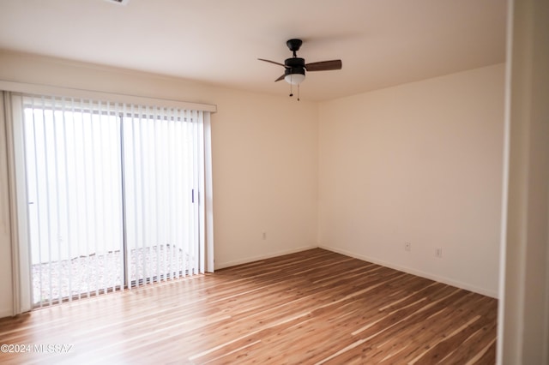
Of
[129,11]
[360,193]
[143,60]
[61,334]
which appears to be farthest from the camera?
[360,193]

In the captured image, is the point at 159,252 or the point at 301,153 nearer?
the point at 159,252

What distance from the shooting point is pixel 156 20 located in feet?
7.66

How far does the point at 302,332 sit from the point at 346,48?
8.72 feet

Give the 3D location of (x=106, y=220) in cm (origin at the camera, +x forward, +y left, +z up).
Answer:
(352, 194, -44)

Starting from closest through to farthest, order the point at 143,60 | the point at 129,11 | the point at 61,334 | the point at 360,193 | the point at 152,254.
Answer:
the point at 129,11 < the point at 61,334 < the point at 143,60 < the point at 152,254 < the point at 360,193

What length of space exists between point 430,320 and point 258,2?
10.3 ft

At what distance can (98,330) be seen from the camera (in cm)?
276

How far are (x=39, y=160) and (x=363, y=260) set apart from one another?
14.5ft

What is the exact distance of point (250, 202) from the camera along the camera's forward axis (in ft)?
15.6

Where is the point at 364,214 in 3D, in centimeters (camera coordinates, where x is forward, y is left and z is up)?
(481, -143, -51)

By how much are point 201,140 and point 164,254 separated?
62.2 inches

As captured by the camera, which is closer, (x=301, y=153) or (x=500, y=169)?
(x=500, y=169)

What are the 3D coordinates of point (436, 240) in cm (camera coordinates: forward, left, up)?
(395, -209, -75)

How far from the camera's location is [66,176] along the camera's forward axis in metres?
3.26

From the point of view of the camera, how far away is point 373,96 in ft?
15.0

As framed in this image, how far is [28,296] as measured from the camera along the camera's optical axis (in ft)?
10.2

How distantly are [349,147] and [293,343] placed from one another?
3286 millimetres

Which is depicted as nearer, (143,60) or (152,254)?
(143,60)

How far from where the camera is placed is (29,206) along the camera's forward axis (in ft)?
10.1

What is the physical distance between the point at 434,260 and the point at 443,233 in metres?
0.39

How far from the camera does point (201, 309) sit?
3186 mm

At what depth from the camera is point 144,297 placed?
137 inches
